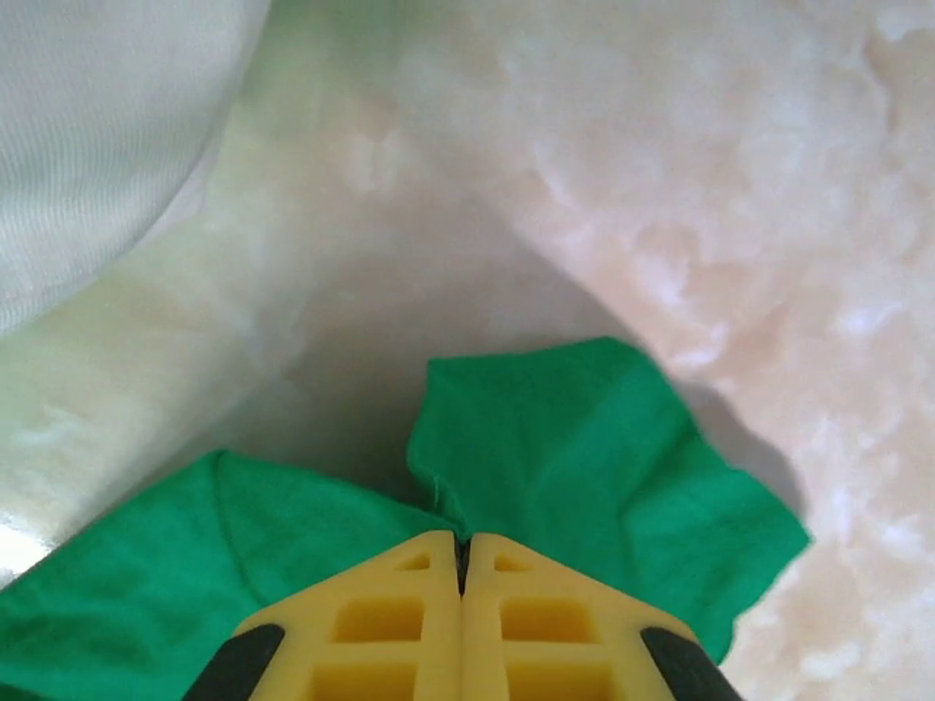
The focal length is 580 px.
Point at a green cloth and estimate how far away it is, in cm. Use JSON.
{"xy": [566, 451], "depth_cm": 16.9}
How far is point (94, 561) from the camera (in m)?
0.156
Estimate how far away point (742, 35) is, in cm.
17.1
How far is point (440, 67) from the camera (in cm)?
15.8
